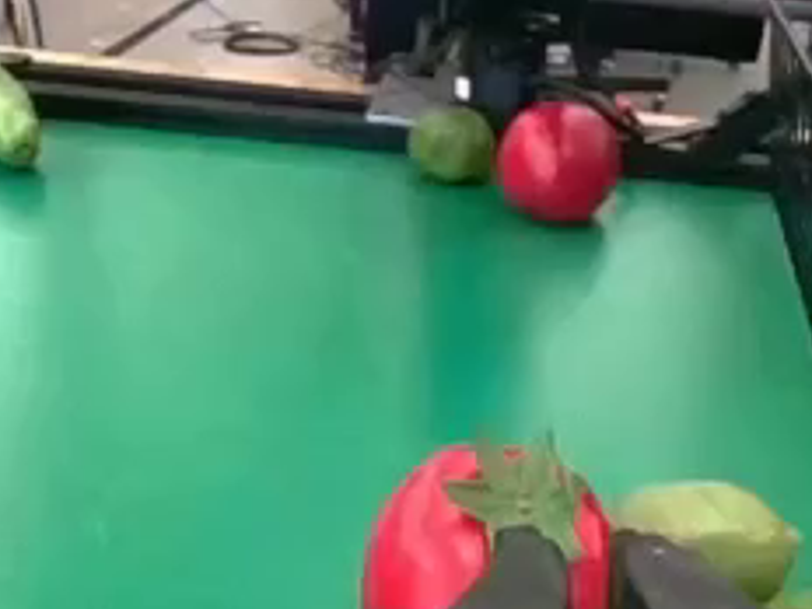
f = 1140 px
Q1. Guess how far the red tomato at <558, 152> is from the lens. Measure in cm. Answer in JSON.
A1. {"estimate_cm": 64.2}

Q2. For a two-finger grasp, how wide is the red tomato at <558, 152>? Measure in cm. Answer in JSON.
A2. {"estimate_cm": 6.8}

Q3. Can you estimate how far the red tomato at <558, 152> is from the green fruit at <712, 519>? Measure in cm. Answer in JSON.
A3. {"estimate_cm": 36.4}

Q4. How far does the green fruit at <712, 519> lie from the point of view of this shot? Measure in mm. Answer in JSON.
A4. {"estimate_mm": 319}

